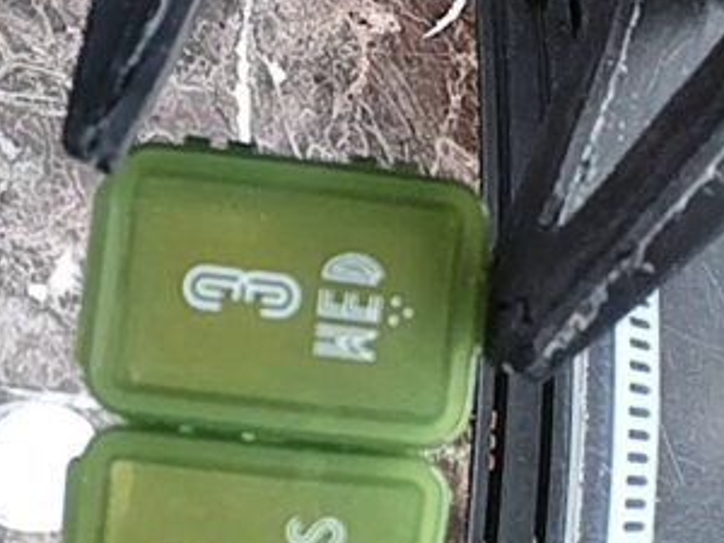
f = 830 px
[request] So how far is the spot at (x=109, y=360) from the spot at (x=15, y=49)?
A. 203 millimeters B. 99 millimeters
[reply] A.
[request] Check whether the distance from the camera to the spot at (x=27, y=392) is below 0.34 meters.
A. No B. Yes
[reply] B.
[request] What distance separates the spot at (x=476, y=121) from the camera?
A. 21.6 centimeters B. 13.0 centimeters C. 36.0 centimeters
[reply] C.
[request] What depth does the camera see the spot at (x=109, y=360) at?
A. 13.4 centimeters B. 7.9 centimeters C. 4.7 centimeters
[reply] B.
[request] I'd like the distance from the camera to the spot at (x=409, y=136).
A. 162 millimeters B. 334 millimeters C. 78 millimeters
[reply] B.
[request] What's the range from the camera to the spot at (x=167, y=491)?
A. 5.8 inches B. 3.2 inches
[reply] B.
